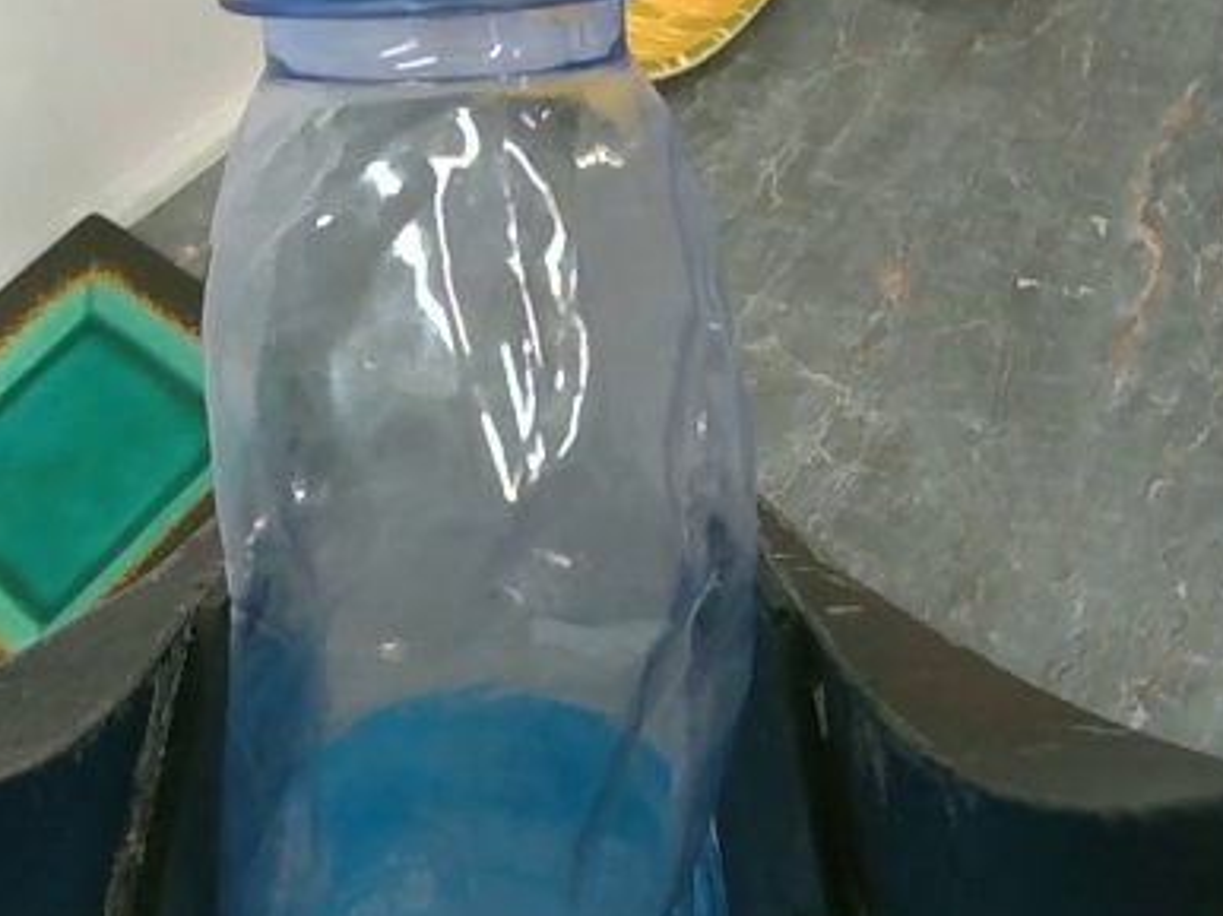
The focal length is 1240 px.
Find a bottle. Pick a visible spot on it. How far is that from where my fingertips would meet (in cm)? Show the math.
Where the fingertips would meet: pixel (508, 505), depth ≈ 14.9 cm
Bottle: pixel (486, 486), depth ≈ 9.2 cm
Forward = object depth - fingertip depth = 9.2 - 14.9 = -5.7 cm
Right of the fingertips ≈ -0.1 cm
Down from the fingertips ≈ -0.8 cm
Total distance = √(forward² + right² + down²) = √((-5.7)² + (-0.1)² + (-0.8)²) = 5.8 cm
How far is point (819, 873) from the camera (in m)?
0.088
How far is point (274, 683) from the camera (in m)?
0.095
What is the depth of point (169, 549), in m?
0.547
